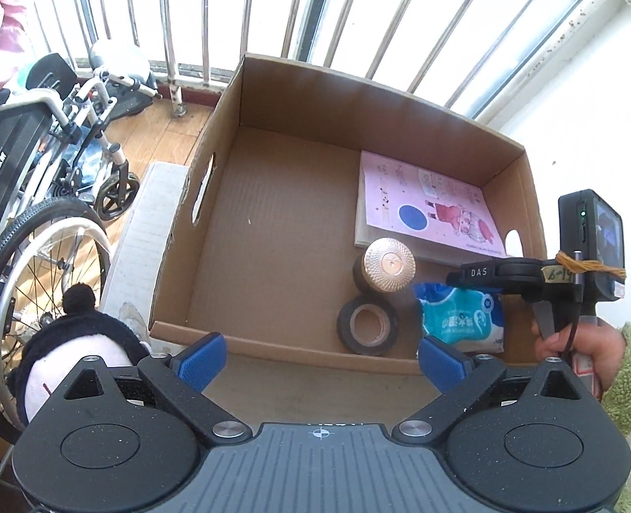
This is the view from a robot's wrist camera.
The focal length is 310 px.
booklet pixel - <427, 197>
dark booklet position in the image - not in this picture
blue packet pixel - <460, 319>
farther item, the spot at pixel <189, 230> vs the spot at pixel <127, 486> - the spot at pixel <189, 230>
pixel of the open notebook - not in the image
distance from camera to the jar - 30.3cm
pixel of the tape roll - <368, 326>
